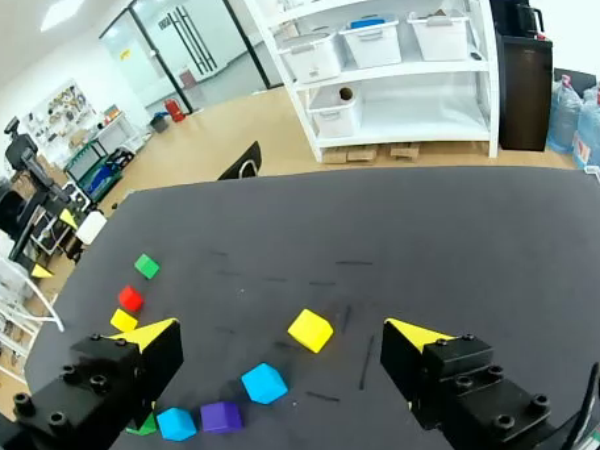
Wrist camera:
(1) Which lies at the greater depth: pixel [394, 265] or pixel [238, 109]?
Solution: Given pixel [394, 265] and pixel [238, 109], the farther one from the lens is pixel [238, 109].
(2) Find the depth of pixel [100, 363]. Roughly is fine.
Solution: The distance between the lens and pixel [100, 363] is 0.06 m.
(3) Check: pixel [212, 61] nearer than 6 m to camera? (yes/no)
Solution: yes
